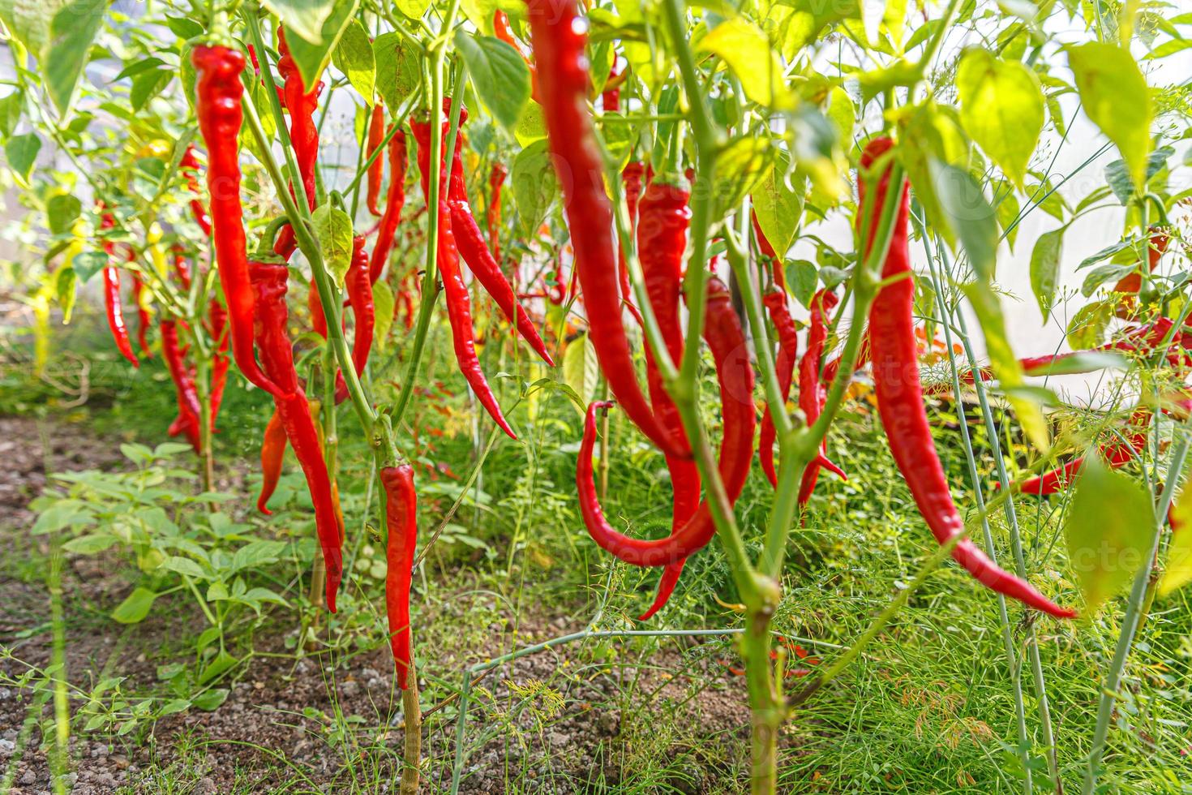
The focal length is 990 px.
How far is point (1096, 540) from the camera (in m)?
0.319
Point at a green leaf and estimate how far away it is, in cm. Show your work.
Pixel: (1007, 363)
Opposite edges: (974, 282), (1042, 449)
Apparent size = sqrt((1042 - 974)^2 + (449 - 282)^2) = 180 px
True size ≈ 5.2 cm
Distance = focal length * true size / apparent size = 990 * 5.2 / 180 = 28.6 cm
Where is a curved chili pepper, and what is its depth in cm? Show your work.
Pixel: (911, 399)
Opposite edges: (868, 145), (986, 586)
Apparent size = sqrt((986 - 868)^2 + (586 - 145)^2) = 457 px
True size ≈ 17.3 cm
Distance = focal length * true size / apparent size = 990 * 17.3 / 457 = 37.5 cm
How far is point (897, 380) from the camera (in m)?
0.382
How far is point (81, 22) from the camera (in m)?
0.333
